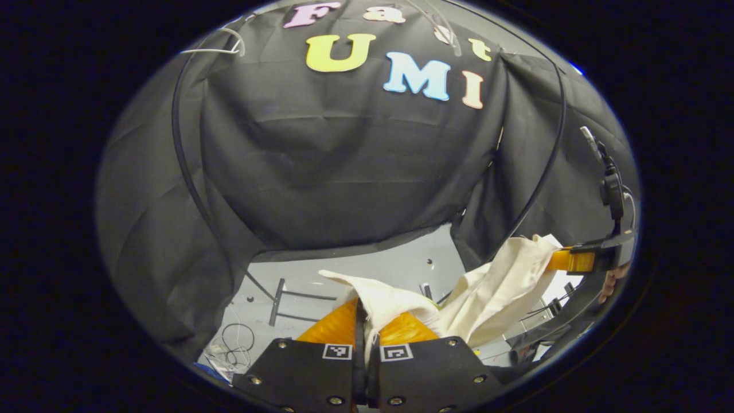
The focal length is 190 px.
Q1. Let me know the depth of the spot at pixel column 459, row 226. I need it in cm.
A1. Approximately 135.8cm

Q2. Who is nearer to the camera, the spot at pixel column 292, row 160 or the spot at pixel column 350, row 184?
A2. The spot at pixel column 292, row 160

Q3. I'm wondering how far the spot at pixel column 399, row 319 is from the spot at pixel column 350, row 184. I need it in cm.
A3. Approximately 88.4cm

